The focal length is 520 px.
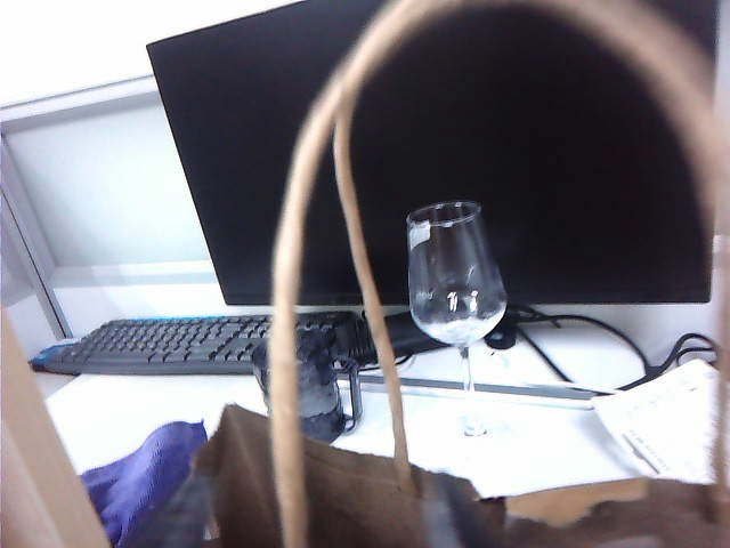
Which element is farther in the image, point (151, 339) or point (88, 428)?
point (151, 339)

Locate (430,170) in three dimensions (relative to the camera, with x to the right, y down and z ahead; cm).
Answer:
(5.8, -10.1, 51.3)

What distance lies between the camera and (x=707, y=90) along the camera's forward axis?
406 mm

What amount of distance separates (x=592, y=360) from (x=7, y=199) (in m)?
0.91

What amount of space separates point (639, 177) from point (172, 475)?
0.49 meters

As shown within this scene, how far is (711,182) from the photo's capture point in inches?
17.04

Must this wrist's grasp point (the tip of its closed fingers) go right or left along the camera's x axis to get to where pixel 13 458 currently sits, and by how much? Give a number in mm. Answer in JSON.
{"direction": "left", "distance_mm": 102}

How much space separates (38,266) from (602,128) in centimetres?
90.6

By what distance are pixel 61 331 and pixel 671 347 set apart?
3.194 ft

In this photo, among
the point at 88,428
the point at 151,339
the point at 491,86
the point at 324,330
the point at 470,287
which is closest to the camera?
the point at 470,287

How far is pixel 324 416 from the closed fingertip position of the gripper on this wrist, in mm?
430

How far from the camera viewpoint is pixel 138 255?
85.3 centimetres

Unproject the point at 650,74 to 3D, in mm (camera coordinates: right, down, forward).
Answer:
(223, -158, 416)

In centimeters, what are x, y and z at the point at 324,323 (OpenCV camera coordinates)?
(-6.4, 6.9, 69.9)

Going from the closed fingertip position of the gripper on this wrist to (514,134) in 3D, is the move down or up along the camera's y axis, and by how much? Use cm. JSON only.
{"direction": "up", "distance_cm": 16.2}

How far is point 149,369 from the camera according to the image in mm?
705

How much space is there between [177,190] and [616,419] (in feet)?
2.10

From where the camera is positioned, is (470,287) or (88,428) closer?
(470,287)

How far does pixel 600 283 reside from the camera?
0.50 m

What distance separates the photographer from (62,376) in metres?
0.78

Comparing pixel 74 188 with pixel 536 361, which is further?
pixel 74 188

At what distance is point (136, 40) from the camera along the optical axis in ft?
2.17

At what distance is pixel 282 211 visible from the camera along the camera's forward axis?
59.9 centimetres

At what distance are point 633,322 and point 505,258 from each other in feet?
0.65

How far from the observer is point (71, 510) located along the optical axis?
180 mm

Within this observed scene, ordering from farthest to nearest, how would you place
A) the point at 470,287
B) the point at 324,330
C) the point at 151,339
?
1. the point at 151,339
2. the point at 324,330
3. the point at 470,287

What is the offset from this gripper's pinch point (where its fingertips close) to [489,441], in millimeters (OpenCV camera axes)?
(117, 117, 381)
